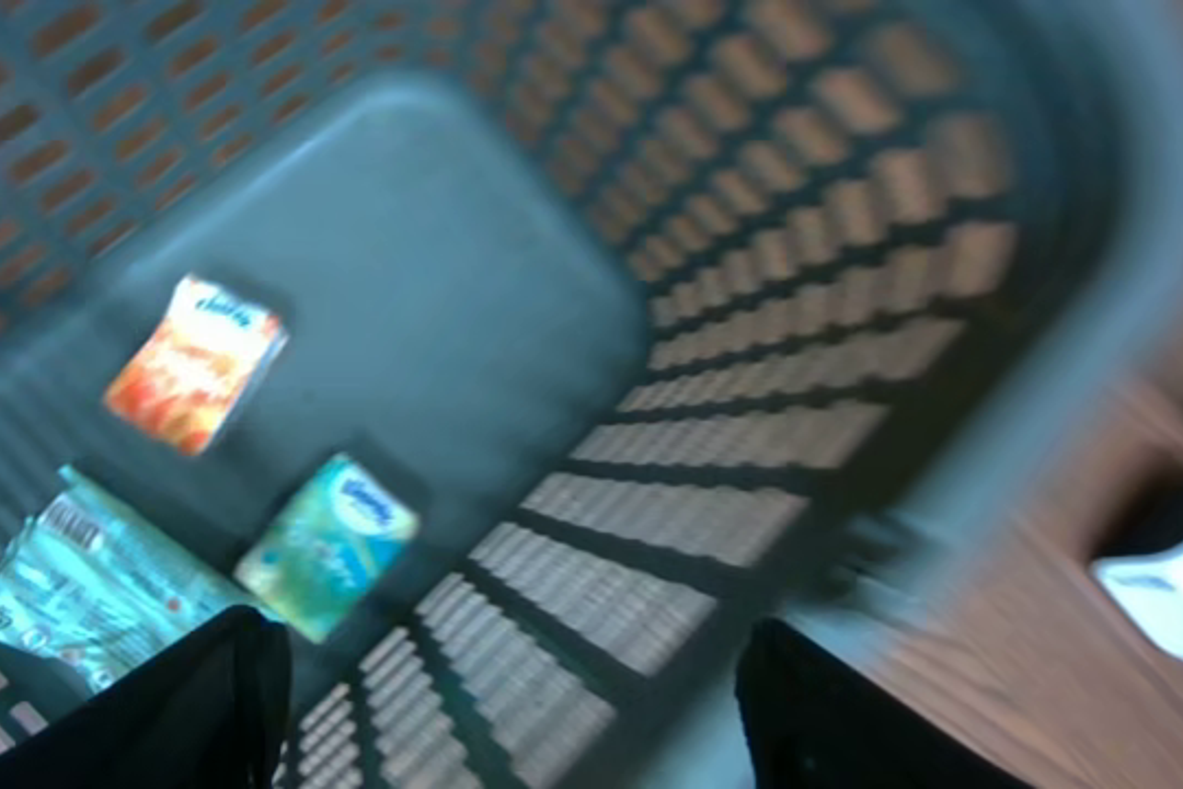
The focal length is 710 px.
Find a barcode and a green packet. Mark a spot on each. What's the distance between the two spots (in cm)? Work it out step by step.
Barcode: pixel (64, 518), depth ≈ 32.5 cm
Green packet: pixel (327, 549), depth ≈ 33.4 cm
Offset in the image plane ≈ 12.0 cm
Depth offset = 33.4 − 32.5 = 0.9 cm
Straight-line distance = √(offset in the image plane² + depth offset²) = √(12.0² + 0.9²) = 12.0 cm
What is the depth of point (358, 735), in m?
0.27
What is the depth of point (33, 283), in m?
0.32
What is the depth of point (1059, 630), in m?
0.47
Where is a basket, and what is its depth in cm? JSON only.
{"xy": [684, 248], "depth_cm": 35.2}
